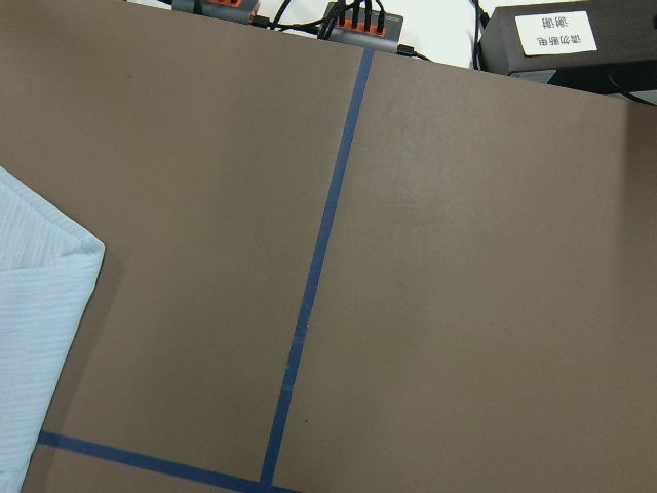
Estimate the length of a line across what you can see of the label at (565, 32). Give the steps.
Physical span ≈ 7.9 cm
Edge pixels: (520, 36), (591, 30)
Span in the image = √((591 − 520)² + (36 − 30)²) = 71 px
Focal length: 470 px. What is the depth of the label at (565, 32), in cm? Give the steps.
Depth = focal length × physical span / span in the image = 470 × 7.9 / 71 = 52.3 cm
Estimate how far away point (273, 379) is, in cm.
38.7
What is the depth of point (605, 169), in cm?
43.5
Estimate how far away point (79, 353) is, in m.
0.391
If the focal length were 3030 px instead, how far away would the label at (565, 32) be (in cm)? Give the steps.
Depth = focal length × physical span / span in the image = 3030 × 7.9 / 71 = 337.1 cm
